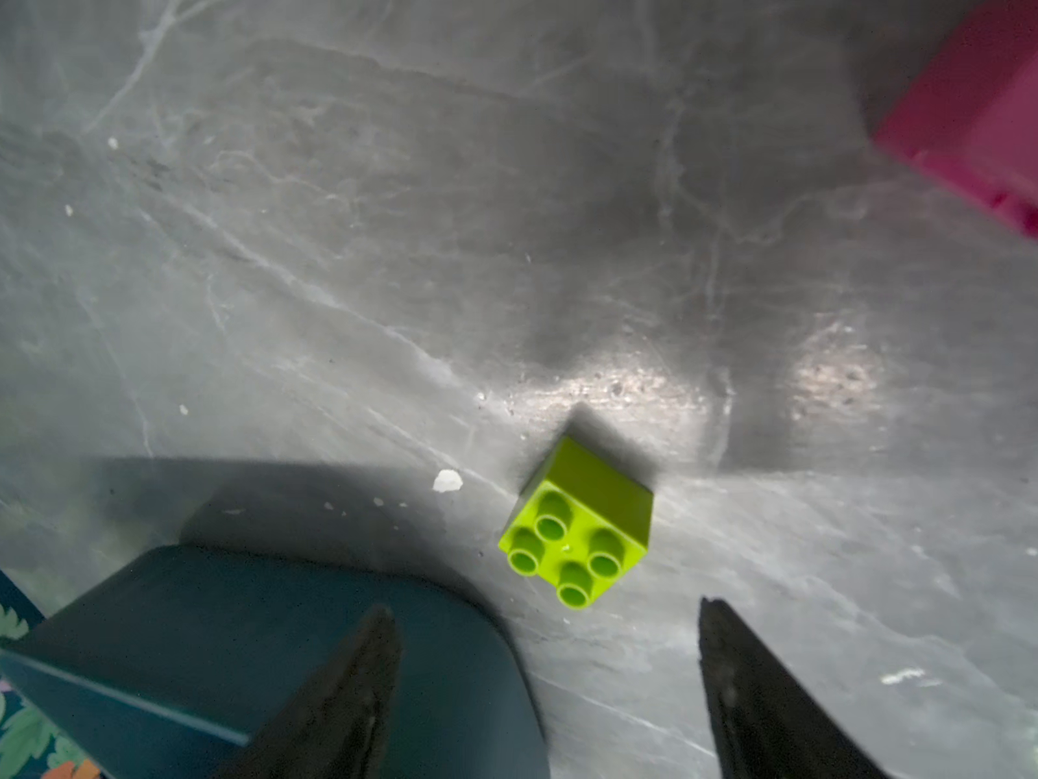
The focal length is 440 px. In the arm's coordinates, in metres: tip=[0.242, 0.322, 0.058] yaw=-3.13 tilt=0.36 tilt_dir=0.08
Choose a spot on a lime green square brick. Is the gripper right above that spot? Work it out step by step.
Lime green square brick: at (576, 522)
Going straight down, the gripper lands at: (568, 537)
Error right in the picture ≈ 0.001 m
Error up in the picture ≈ 0.004 m
Picture right, in the arm's axes = (cos(yaw), sin(yaw)) = (cos(-3.13), sin(-3.13)) = (-1.000, -0.012)
Picture up, in the arm's axes = (-sin(yaw), cos(yaw)) = (0.012, -1.000)
Move = error right × picture right + error up × picture up = 0.001 × (-1.000, -0.012) + 0.004 × (0.012, -1.000) = (-0.001, -0.004) m
Goal = tip + move = (0.242, 0.322) + (-0.001, -0.004) = (0.241, 0.318) m
Distance to move = √((-0.001)² + (-0.004)²) = 0.004 m
Lined up (within 0.02 m)? 0.004 < 0.02, so yes
